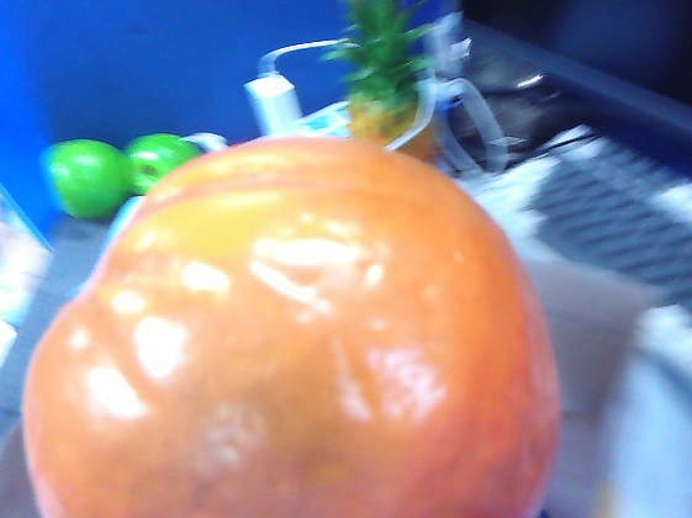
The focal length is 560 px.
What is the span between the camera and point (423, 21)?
28.98 inches

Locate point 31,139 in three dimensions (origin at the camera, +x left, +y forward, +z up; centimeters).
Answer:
(32.1, 58.3, 12.2)

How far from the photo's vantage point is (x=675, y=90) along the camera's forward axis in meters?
0.343

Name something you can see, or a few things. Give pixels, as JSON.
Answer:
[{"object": "orange", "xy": [295, 343]}]

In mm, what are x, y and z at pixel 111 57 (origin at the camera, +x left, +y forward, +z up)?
(243, 587, 209)

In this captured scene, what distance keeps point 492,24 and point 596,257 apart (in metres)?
0.211

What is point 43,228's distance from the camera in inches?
24.16

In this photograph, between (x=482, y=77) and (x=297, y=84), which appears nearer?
(x=482, y=77)

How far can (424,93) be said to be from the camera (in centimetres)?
54.5

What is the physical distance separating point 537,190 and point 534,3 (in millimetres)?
177

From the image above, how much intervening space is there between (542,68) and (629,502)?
1.035ft

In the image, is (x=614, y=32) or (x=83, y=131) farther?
(x=83, y=131)

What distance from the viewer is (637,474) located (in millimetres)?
371

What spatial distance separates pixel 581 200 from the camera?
1.637 ft

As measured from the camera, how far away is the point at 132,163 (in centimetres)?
60.6

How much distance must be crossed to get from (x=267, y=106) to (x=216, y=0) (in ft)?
0.394

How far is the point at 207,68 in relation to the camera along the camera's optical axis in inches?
25.09

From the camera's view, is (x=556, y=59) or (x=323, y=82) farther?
(x=323, y=82)
